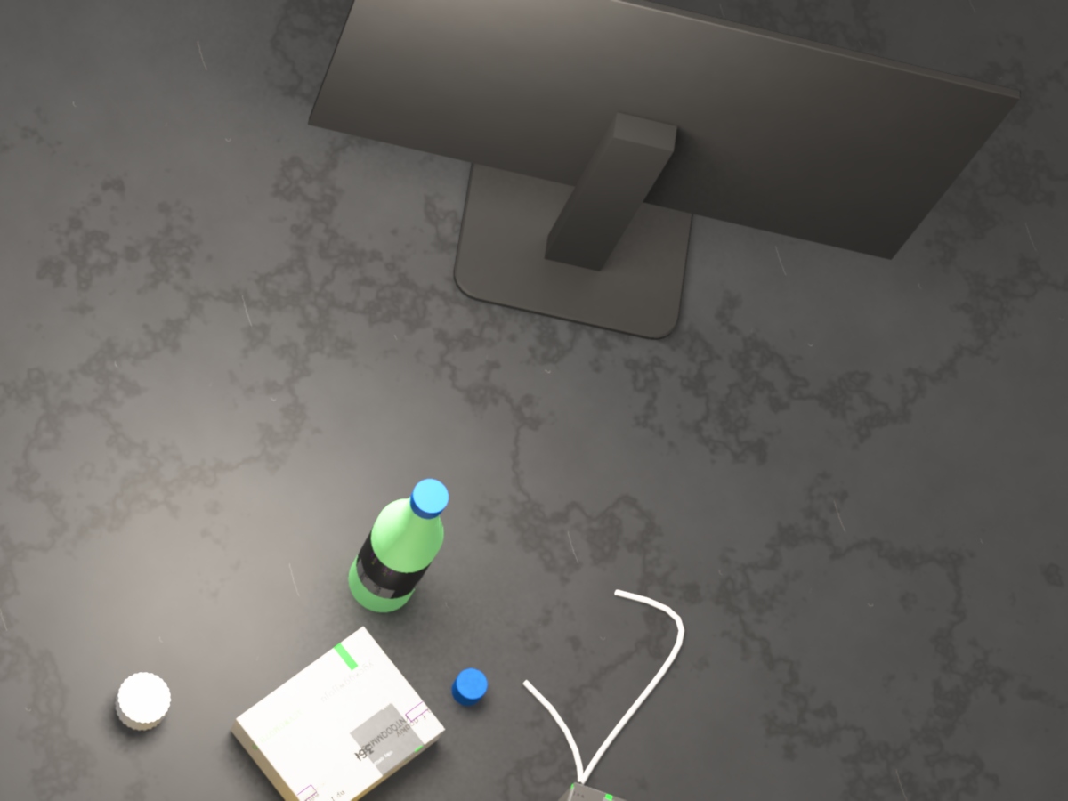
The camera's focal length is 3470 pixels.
[request] Length of the straight line joining the cap at <142, 701> and the point at <811, 164>?
[reply] 0.76 m
[request] What's the distance to the monitor at <647, 133> from the camera position?
[reply] 3.05 m
[request] What distance separates the point at <711, 518> from the box at <338, 725>?
[reply] 0.43 m
[request] What distance separates the point at <368, 128> from the camera?
[reply] 3.15 m
